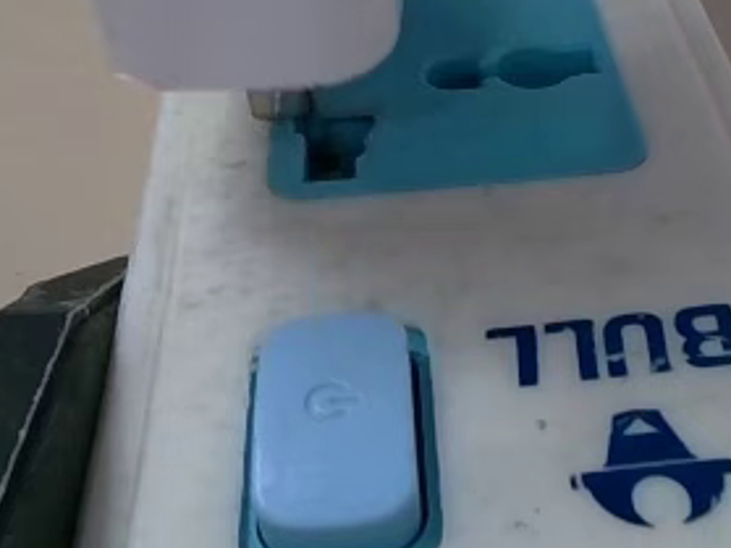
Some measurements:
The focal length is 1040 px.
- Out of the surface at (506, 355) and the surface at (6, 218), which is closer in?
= surface at (506, 355)
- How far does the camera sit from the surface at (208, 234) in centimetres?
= 8
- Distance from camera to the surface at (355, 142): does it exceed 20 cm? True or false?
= false
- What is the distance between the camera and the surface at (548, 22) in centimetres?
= 10
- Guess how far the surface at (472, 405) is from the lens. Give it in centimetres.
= 7
